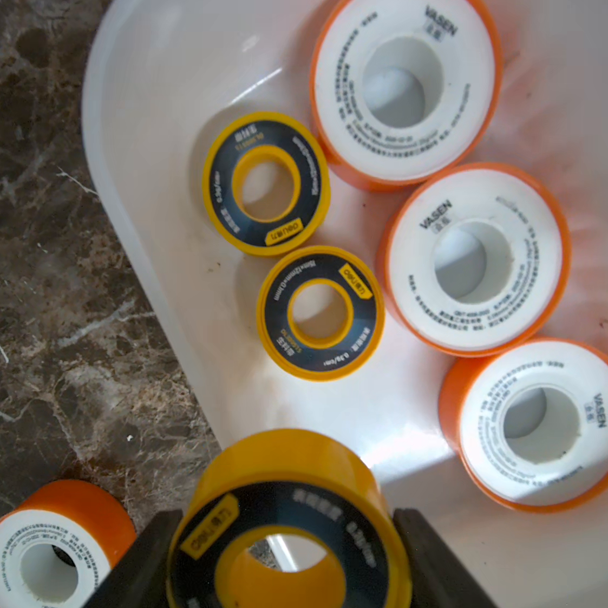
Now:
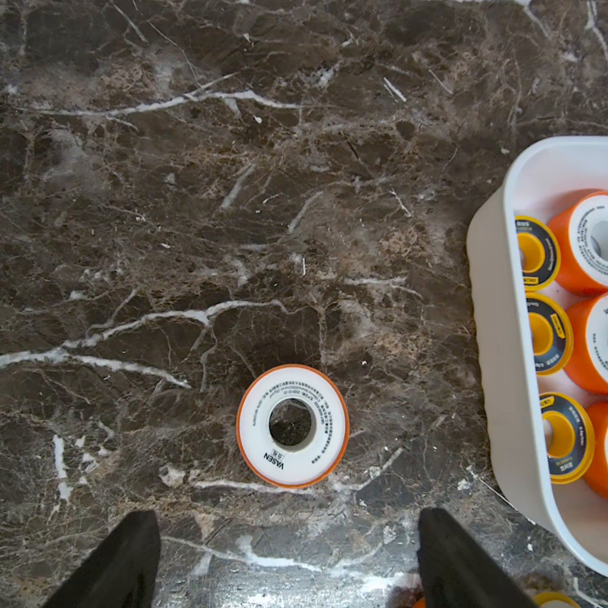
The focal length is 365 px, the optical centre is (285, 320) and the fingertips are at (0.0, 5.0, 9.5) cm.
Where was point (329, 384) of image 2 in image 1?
[68, 511]
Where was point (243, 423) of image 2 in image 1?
out of view
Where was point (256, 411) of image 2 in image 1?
[3, 574]
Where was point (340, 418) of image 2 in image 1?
[96, 545]
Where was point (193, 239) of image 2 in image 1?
out of view
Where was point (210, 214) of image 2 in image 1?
out of view
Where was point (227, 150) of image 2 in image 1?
out of view
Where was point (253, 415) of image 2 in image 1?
[2, 580]
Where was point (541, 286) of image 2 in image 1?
[310, 229]
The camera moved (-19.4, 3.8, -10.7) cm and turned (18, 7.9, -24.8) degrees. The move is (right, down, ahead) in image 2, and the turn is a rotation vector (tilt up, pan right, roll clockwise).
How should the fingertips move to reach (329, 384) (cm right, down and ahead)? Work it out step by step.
In image 1: (68, 511)
Lens distortion: small
With the camera's turn undone = (68, 511) rotated by (-18, -7.9, 24.8) degrees = (-181, 550)
Parallax in x = -181 - 329 = -510 px
Pixels from centre = -181 - 285 = -466 px
Depth = (focal length * move right - pixels from centre * move ahead) / parallax = (365 * (-19.4) - (-466) * (-10.7)) / (-510) = (-7081 - 4986.2) / (-510) = -12067.2 / (-510) = 23.7 cm
Right of the camera ~ 2.9 cm
Down from the camera ~ 3.9 cm
Offset = (right, down, depth) - fingertips = (2.9, 3.9, 23.7) - (0.0, 5.0, 9.5) = (2.9, -1.1, 14.2) cm
Between the fingers? no
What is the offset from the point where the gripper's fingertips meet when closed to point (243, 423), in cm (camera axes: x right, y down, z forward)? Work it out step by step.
In image 1: out of view, so can't triangulate
Depth by eye ~ 22.9 cm
Right of the camera ~ -2.6 cm
Down from the camera ~ 6.1 cm
Offset = (right, down, depth) - fingertips = (-2.6, 6.1, 22.9) - (0.0, 5.0, 9.5) = (-2.6, 1.1, 13.4) cm
Between the fingers? no
